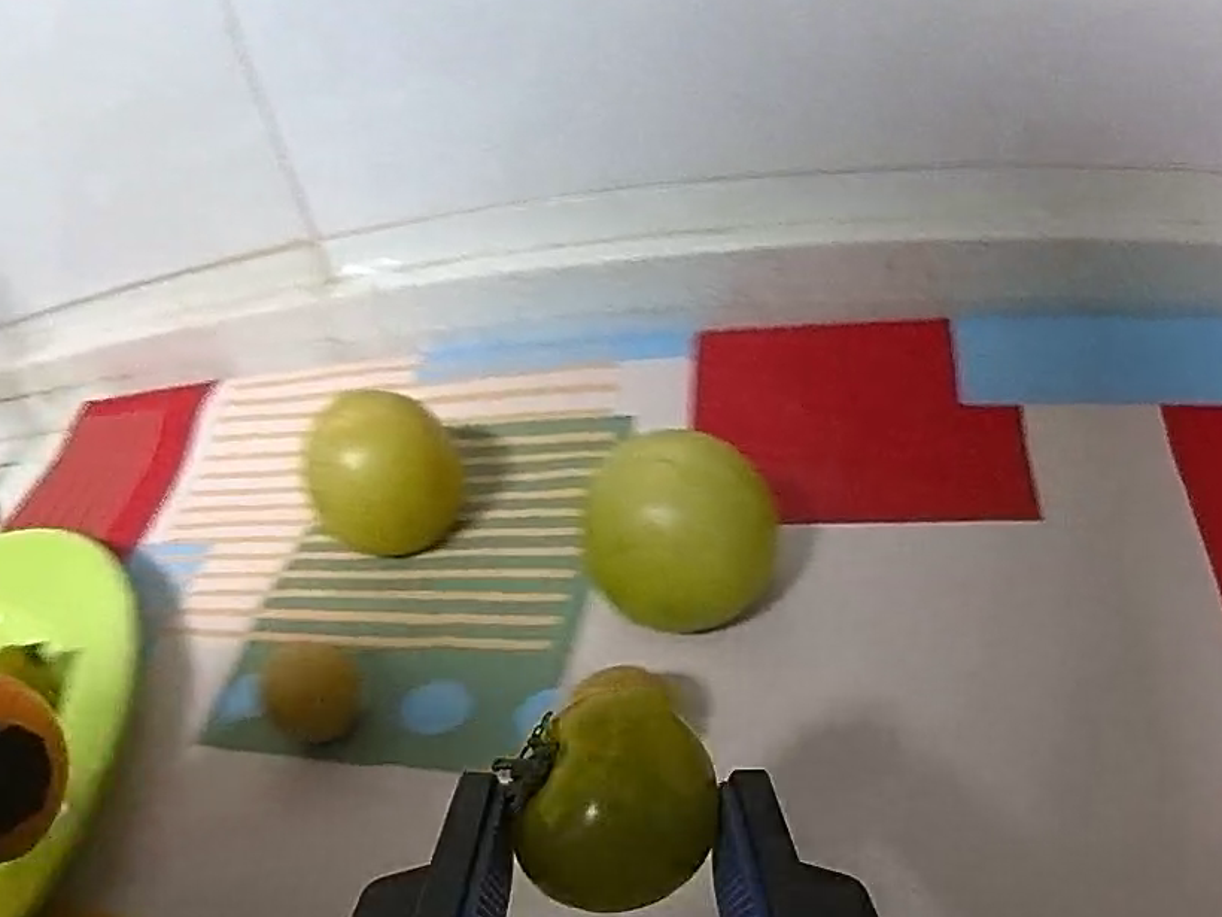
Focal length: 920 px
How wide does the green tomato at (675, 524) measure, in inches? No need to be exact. 2
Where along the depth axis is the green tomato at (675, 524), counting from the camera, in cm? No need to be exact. 21
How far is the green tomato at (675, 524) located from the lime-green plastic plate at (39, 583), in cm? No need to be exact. 24
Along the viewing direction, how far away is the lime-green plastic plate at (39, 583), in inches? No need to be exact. 11
